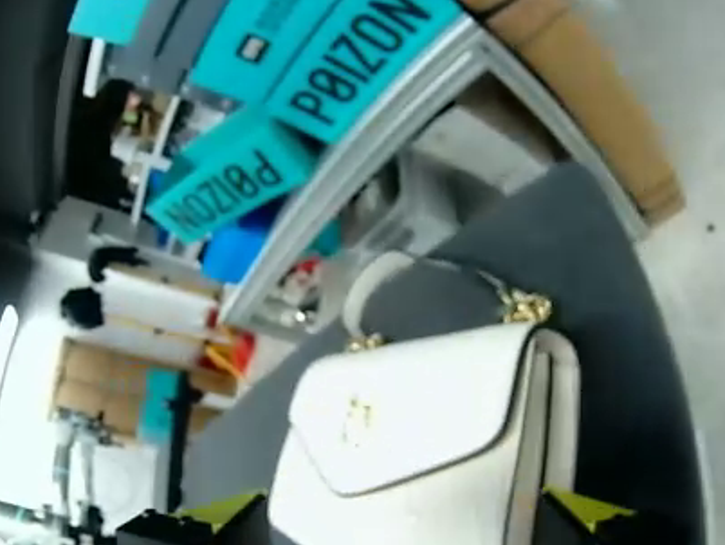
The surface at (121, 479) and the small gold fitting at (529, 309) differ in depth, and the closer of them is the small gold fitting at (529, 309).
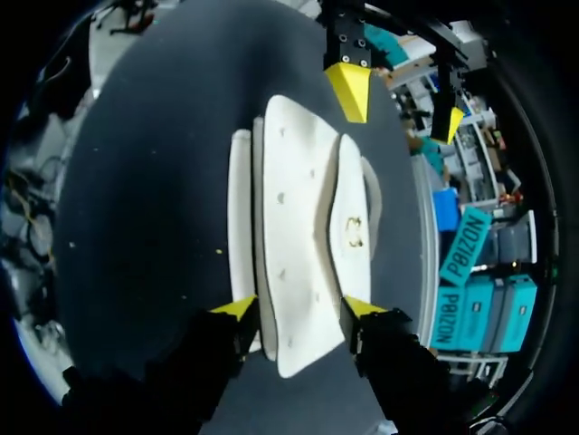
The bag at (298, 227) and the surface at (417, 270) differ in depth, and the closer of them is the bag at (298, 227).
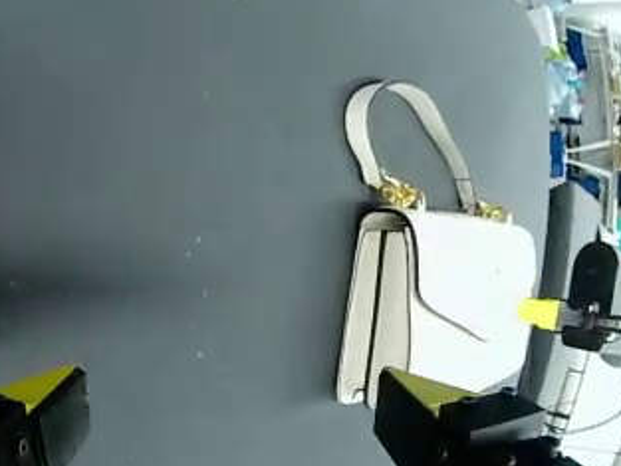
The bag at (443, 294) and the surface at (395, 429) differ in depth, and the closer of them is the surface at (395, 429).
